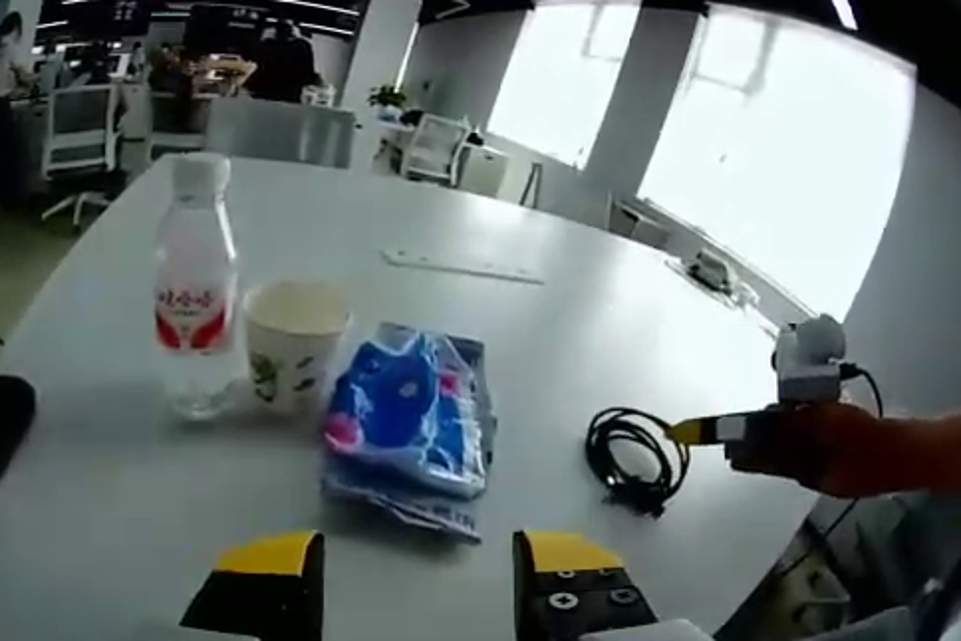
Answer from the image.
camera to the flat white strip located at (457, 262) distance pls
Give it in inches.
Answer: 25.7 inches
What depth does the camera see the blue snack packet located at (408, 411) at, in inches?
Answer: 11.9 inches
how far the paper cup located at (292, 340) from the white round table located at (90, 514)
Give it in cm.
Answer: 17.0 centimetres
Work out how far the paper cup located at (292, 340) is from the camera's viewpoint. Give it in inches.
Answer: 9.7 inches
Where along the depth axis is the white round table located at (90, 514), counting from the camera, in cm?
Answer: 17.5 centimetres
